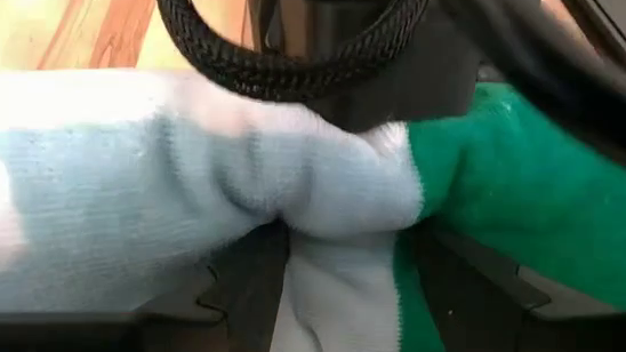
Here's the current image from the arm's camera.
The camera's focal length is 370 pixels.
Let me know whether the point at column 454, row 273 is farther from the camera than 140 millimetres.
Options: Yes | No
No
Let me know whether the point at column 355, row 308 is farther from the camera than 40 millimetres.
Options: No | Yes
Yes
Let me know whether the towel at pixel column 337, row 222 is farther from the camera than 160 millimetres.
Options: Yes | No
No
